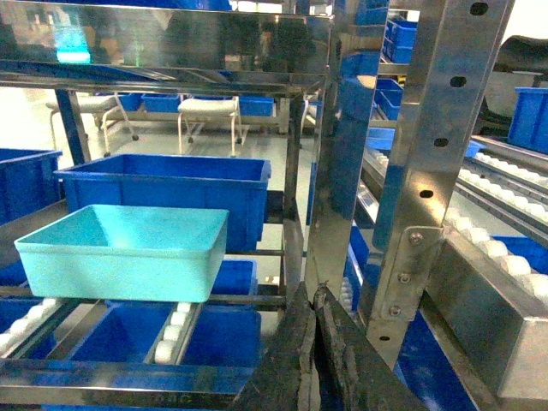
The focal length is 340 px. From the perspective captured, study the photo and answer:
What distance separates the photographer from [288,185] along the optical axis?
1015 mm

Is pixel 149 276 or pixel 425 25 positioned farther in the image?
pixel 149 276

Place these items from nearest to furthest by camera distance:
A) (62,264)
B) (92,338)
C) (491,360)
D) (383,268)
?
(491,360)
(383,268)
(62,264)
(92,338)

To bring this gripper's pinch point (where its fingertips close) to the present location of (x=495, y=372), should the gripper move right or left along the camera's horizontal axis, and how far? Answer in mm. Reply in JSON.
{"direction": "right", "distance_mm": 150}

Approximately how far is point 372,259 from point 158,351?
1.113ft

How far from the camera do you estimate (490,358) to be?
261mm

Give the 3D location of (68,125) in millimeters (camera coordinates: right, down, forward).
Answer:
(-632, -259, 1011)

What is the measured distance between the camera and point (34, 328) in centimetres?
53.8

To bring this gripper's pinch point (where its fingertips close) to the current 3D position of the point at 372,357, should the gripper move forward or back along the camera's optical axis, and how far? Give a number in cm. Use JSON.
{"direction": "back", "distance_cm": 3.1}

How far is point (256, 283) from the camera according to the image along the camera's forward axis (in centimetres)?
116.7

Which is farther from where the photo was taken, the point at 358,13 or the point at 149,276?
the point at 149,276

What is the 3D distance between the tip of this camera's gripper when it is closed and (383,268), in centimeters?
27.9

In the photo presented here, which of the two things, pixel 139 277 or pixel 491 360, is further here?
pixel 139 277

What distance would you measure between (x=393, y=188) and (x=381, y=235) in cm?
5.6

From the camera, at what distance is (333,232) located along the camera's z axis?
314 mm

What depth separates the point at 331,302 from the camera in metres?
0.09

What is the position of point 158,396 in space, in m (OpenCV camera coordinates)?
(-0.150, 0.225, 0.416)

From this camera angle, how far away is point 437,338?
1.109ft

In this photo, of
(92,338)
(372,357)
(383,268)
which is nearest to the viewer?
(372,357)

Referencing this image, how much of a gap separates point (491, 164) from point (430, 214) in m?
0.63

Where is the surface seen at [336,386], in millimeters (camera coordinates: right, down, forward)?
(12, 39, 76)

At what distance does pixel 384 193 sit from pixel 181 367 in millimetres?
337

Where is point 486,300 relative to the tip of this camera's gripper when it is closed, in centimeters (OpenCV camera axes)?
(15.3, 4.7, 16.7)

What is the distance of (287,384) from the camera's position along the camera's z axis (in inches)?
2.49

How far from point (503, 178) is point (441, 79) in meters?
0.63

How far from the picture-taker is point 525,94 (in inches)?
40.05

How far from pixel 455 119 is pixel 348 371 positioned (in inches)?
10.77
